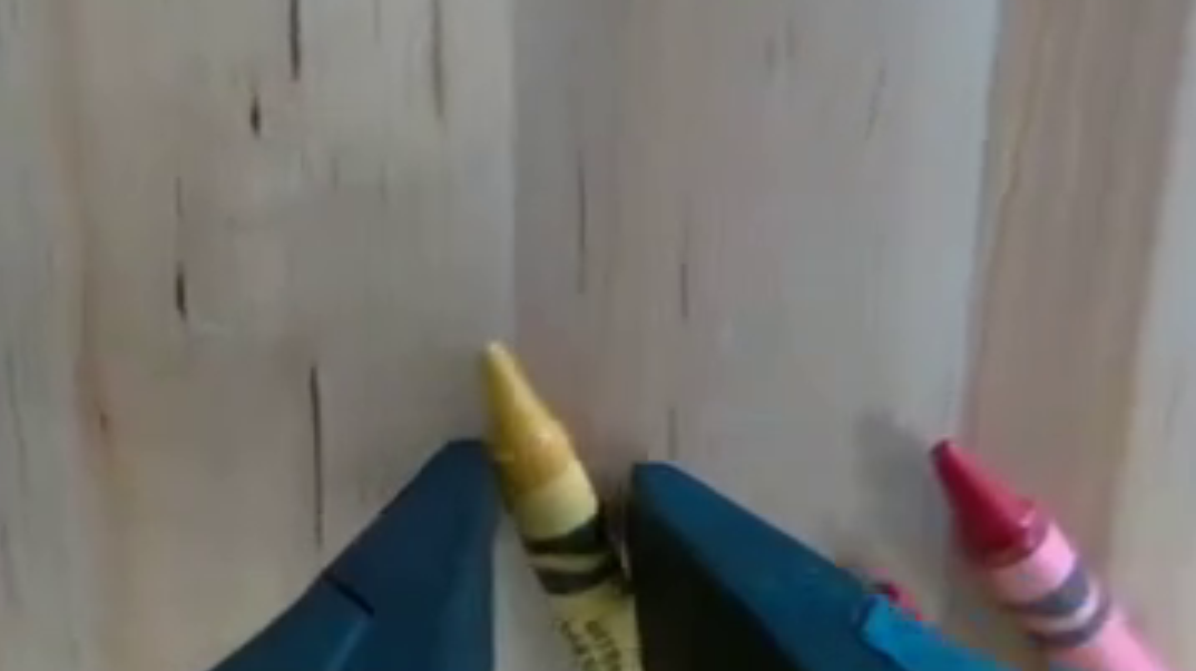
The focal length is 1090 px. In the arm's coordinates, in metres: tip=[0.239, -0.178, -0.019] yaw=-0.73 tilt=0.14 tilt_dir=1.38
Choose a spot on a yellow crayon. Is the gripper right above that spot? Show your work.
Yellow crayon: pixel (569, 589)
Spot straight below the gripper: (588, 499)
Gap right in the picture ≈ -0.002 m
Gap up in the picture ≈ -0.004 m
Picture right, in the arm's axes = (cos(yaw), sin(yaw)) = (cos(-0.73), sin(-0.73)) = (0.745, -0.667)
Picture up, in the arm's axes = (-sin(yaw), cos(yaw)) = (0.667, 0.745)
Move = gap right × picture right + gap up × picture up = -0.002 × (0.745, -0.667) + (-0.004) × (0.667, 0.745) = (-0.004, -0.002) m
New position = tip + move = (0.239, -0.178) + (-0.004, -0.002) = (0.235, -0.180) m
Length of the move = √((-0.004)² + (-0.002)²) = 0.004 m
Lined up (within 0.02 m)? 0.004 < 0.02, so yes
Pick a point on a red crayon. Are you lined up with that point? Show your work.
Red crayon: pixel (1020, 559)
Spot straight below the gripper: (588, 499)
Gap right in the picture ≈ 0.036 m
Gap up in the picture ≈ 0.002 m
Picture right, in the arm's axes = (cos(yaw), sin(yaw)) = (cos(-0.73), sin(-0.73)) = (0.745, -0.667)
Picture up, in the arm's axes = (-sin(yaw), cos(yaw)) = (0.667, 0.745)
Move = gap right × picture right + gap up × picture up = 0.036 × (0.745, -0.667) + 0.002 × (0.667, 0.745) = (0.028, -0.023) m
New position = tip + move = (0.239, -0.178) + (0.028, -0.023) = (0.267, -0.201) m
Length of the move = √(0.028² + (-0.023)²) = 0.036 m
Lined up (within 0.02 m)? 0.036 ≥ 0.02, so no
